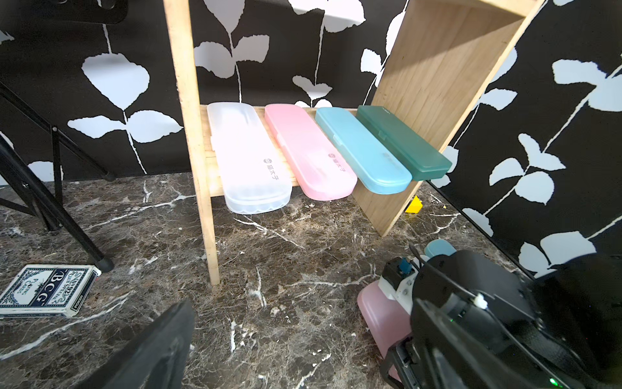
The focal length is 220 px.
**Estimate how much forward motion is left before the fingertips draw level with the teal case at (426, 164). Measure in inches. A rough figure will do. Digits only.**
10

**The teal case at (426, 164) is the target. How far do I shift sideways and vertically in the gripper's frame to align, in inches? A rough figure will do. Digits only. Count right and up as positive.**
7, -1

